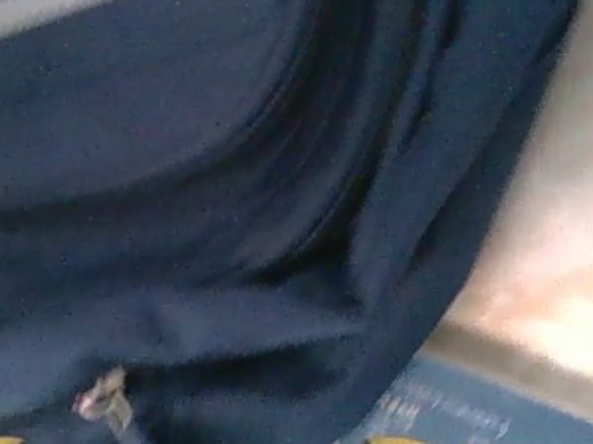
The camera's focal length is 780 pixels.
Q: Find the distance between the student bag at [149, 96] and the camera. Report lengths in cm.
A: 19.5
Q: What distance is pixel [284, 391] from the camera at? Report lengths in cm.
A: 19.0
Q: Along the viewing direction, how far away is pixel [393, 238]? Report lengths in cm.
A: 17.1
Q: What depth does the camera see pixel [346, 403] at? Report lengths in cm.
A: 19.7
Q: From the camera, how far is pixel [592, 355]? Report lengths in cm.
A: 20.6
Q: I need to know which is nearer the camera, pixel [88, 375] or pixel [550, 341].
A: pixel [88, 375]
Q: At what distance from the camera does pixel [82, 403] appear? Report lengths in cm.
A: 18.1
Q: Using depth, how far is the student bag at [149, 96] from pixel [82, 403]? Report lengths in cm.
A: 7.7
